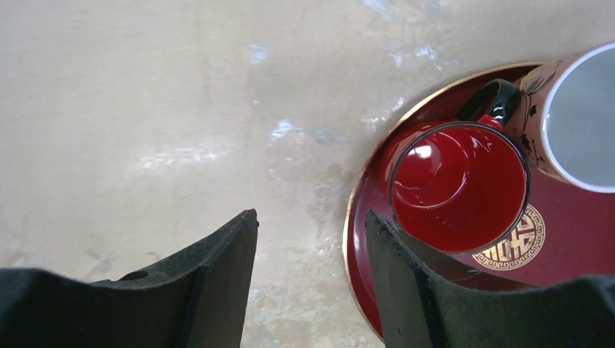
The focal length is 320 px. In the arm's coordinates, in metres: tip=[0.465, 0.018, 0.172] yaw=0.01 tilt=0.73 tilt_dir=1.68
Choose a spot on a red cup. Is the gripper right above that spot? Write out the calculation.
Red cup: pixel (455, 172)
Going straight down, the gripper lands at: (324, 191)
Offset right in the image ≈ 0.118 m
Offset up in the image ≈ 0.019 m
Image right, in the arm's axes = (cos(yaw), sin(yaw)) = (cos(0.01), sin(0.01)) = (1.000, 0.010)
Image up, in the arm's axes = (-sin(yaw), cos(yaw)) = (-0.010, 1.000)
Move = offset right × image right + offset up × image up = 0.118 × (1.000, 0.010) + 0.019 × (-0.010, 1.000) = (0.118, 0.020) m
Goal = tip + move = (0.465, 0.018) + (0.118, 0.020) = (0.583, 0.038) m
Distance to move = √(0.118² + 0.020²) = 0.120 m
Lined up (within 0.02 m)? 0.120 ≥ 0.02, so no
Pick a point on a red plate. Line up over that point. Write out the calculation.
Red plate: pixel (537, 259)
Going straight down, the gripper lands at: (324, 191)
Offset right in the image ≈ 0.201 m
Offset up in the image ≈ -0.064 m
Image right, in the arm's axes = (cos(yaw), sin(yaw)) = (cos(0.01), sin(0.01)) = (1.000, 0.010)
Image up, in the arm's axes = (-sin(yaw), cos(yaw)) = (-0.010, 1.000)
Move = offset right × image right + offset up × image up = 0.201 × (1.000, 0.010) + (-0.064) × (-0.010, 1.000) = (0.202, -0.062) m
Goal = tip + move = (0.465, 0.018) + (0.202, -0.062) = (0.667, -0.044) m
Distance to move = √(0.202² + (-0.062)²) = 0.211 m
Lined up already (within 0.02 m)? 0.211 ≥ 0.02, so no
